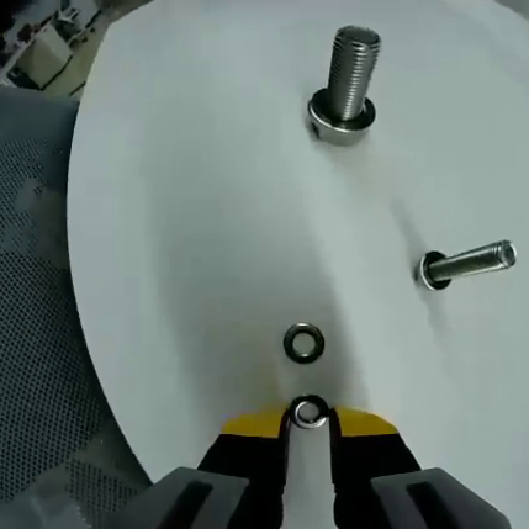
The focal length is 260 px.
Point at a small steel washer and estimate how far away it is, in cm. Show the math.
Position in the image: (297, 329)
Edge pixels: (284, 342), (324, 342)
Size in pixels = 324 - 284 = 40 px
Real size ~ 1.9 cm
Depth = focal length * real size / size in pixels = 260 * 1.9 / 40 = 12.3 cm
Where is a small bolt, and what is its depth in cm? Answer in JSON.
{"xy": [342, 111], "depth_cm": 10.4}
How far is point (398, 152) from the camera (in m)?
0.125
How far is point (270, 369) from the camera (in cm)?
12.2
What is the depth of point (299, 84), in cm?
12.7
